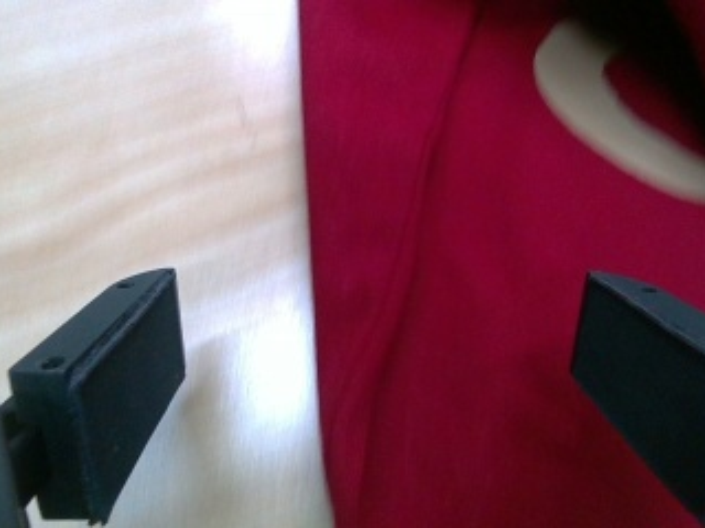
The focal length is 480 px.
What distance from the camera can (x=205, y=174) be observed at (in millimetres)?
139

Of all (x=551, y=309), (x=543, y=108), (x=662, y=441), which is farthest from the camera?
(x=543, y=108)

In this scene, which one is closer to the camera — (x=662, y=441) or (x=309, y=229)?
(x=662, y=441)

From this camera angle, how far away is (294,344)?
11.4cm

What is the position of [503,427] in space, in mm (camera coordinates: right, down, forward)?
(33, 36, 106)

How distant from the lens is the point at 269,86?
156mm

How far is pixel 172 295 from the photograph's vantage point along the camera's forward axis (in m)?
0.085

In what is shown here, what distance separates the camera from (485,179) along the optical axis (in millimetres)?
136

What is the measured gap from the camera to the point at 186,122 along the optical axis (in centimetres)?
14.9

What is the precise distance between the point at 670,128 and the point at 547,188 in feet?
0.151

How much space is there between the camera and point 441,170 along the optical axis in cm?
13.7

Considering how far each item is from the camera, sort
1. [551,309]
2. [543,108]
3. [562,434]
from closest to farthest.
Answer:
[562,434] < [551,309] < [543,108]

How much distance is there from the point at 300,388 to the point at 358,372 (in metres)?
0.014

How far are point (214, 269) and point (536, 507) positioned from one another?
0.302ft

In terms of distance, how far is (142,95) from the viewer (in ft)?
0.508

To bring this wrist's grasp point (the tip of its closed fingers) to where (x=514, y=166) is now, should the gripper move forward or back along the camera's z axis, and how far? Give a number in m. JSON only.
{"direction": "forward", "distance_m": 0.025}

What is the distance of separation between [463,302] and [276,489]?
0.061 meters

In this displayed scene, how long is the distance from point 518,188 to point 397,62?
56mm

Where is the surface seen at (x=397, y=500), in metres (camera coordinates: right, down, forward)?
(0.009, 0.049, 0.099)

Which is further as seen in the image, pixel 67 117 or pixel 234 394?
pixel 67 117

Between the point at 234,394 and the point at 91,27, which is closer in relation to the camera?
the point at 234,394

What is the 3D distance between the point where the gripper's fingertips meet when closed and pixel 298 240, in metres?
0.028

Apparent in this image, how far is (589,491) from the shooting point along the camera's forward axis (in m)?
0.091

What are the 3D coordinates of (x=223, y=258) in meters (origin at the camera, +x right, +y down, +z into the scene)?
(-0.034, -0.001, 0.125)

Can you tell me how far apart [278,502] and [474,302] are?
6.4 cm

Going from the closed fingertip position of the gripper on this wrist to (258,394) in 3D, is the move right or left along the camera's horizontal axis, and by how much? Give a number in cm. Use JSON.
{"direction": "left", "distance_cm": 2.7}

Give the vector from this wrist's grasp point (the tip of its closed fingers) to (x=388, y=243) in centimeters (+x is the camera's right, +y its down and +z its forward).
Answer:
(0.3, -1.3, 1.0)
